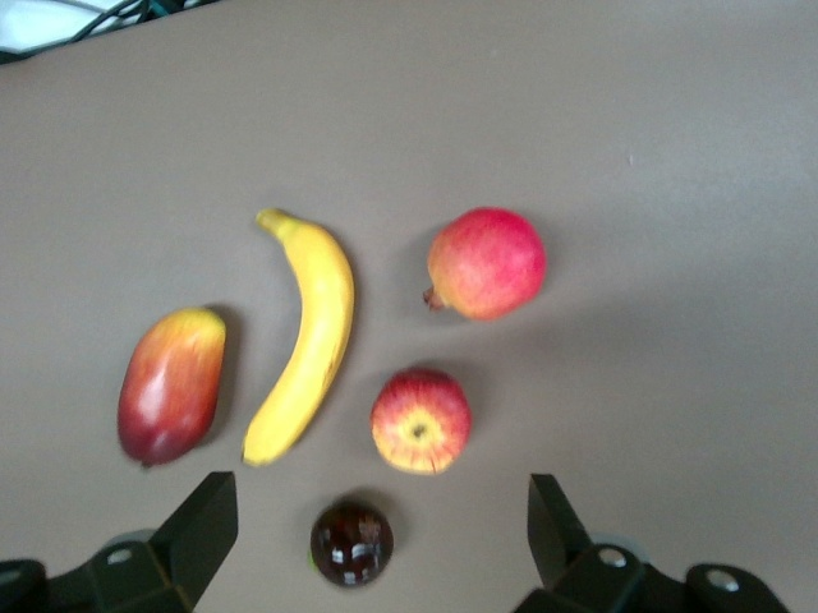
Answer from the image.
Compared with the fingertips, the red fruit near column 486, row 263 sits off to the side by five centimetres to the right.
To bring the tool in line with the apple near column 422, row 422, nudge it right.
Seen from the hand camera, aiming at the red fruit near column 486, row 263 calls for a shift up.
The sideways correction needed to align the end effector with the mango-like fruit near column 173, row 383 is sixteen centimetres to the left.
In the wrist camera image, pointing straight at the plum near column 352, row 544 requires the gripper to move down.
